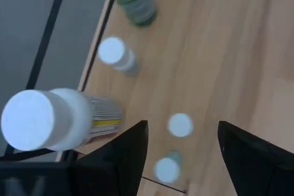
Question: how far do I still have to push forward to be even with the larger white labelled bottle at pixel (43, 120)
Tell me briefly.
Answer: 32 mm in the pointing direction.

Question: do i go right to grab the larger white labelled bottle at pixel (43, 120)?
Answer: no

